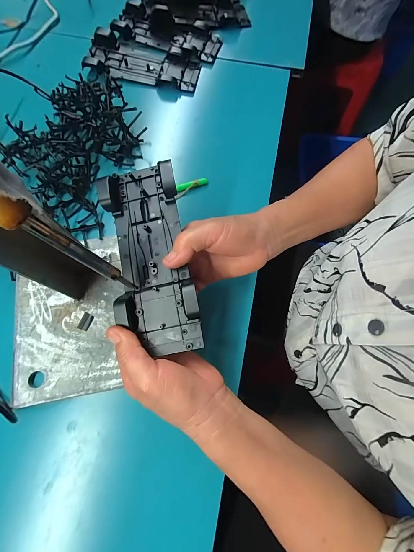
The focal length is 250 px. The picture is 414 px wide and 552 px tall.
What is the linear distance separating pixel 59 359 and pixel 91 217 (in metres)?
0.19

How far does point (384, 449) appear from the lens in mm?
196

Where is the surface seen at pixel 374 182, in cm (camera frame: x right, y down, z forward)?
(20.2, -11.2, 30.1)

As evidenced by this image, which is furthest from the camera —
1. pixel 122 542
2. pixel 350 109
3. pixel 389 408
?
pixel 350 109

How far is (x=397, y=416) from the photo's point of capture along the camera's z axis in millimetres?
181

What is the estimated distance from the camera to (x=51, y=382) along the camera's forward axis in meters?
0.29

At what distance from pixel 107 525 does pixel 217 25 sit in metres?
0.77

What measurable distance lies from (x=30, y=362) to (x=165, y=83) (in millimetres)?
462

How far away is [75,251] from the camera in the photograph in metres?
0.19

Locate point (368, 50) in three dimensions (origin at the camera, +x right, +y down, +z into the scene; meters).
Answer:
(0.571, -0.798, 0.887)

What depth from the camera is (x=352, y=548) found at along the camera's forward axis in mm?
201

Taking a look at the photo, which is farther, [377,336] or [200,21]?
[200,21]

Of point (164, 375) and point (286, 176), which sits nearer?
point (164, 375)

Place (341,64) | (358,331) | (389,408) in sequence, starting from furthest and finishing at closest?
(341,64), (358,331), (389,408)

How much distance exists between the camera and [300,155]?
3.312 ft

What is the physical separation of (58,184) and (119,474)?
0.38 metres

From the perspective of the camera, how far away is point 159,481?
276 mm

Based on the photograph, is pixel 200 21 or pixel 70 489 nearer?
pixel 70 489

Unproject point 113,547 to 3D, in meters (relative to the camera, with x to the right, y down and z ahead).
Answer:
(-0.093, 0.272, 0.251)

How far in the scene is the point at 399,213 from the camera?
203 mm

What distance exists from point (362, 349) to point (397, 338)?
0.105ft

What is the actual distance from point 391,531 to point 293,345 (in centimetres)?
20.3

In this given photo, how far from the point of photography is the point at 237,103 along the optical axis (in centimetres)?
53.0
